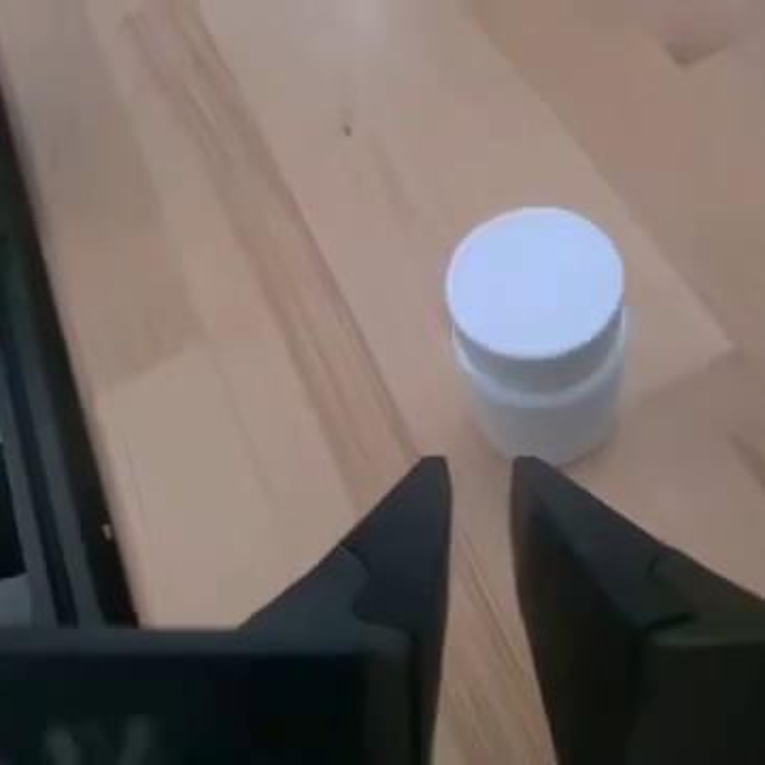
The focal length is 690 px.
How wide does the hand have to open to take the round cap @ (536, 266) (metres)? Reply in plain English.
Roughly 0.034 meters.

